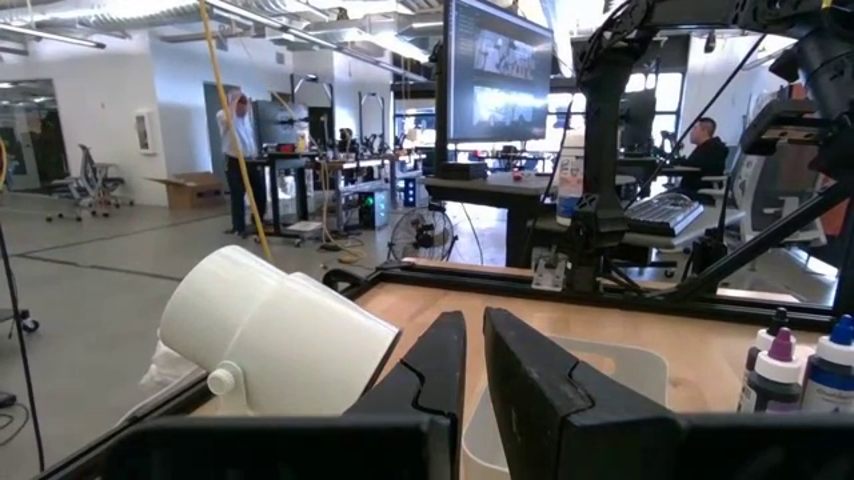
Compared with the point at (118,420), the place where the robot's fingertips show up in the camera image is higher.
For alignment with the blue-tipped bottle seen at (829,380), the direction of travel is right.
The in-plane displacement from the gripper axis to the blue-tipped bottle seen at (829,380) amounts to 332 millimeters right and 180 millimeters down.
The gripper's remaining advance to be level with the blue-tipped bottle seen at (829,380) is 211 millimeters.
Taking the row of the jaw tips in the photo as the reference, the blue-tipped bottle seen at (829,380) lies below it.
